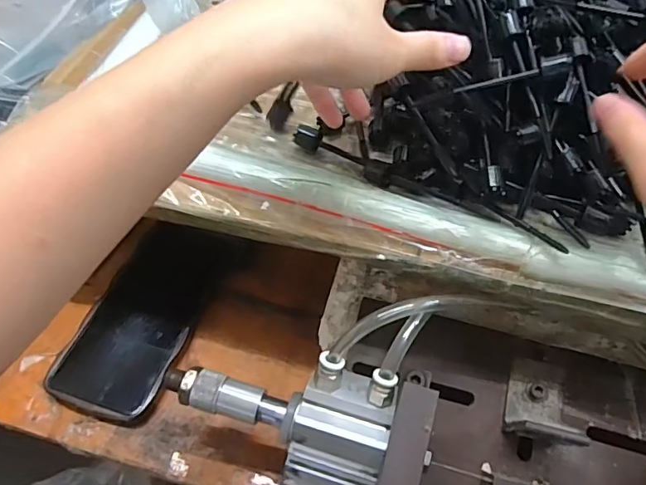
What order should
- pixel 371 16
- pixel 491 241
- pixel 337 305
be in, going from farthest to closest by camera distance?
pixel 337 305 → pixel 491 241 → pixel 371 16

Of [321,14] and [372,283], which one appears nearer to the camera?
[321,14]

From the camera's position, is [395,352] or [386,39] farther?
[395,352]

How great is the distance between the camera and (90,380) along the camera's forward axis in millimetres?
369

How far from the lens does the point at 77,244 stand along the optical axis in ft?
0.628

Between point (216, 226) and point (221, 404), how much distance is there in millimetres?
105

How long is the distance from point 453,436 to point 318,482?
0.094 m

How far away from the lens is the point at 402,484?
0.831 ft

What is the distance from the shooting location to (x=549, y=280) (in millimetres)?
275

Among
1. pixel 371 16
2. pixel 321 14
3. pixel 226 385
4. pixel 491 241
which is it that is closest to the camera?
pixel 321 14

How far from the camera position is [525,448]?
12.49 inches

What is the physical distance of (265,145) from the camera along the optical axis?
338mm

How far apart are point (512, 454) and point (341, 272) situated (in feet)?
0.552

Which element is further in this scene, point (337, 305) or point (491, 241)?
point (337, 305)

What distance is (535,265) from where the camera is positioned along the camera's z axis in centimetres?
27.3

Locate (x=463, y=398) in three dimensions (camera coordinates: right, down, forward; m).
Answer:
(0.093, 0.103, 0.333)

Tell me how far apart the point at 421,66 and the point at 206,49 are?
118mm

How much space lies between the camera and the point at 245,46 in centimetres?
18.7

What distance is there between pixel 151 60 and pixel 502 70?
0.205 metres

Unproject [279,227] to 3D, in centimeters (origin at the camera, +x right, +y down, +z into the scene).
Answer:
(-2.5, -0.9, 30.5)

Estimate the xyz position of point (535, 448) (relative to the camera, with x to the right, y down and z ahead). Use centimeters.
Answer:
(13.4, 13.0, 31.7)

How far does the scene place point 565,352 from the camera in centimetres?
33.9

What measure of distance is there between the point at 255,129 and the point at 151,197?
6.41 inches
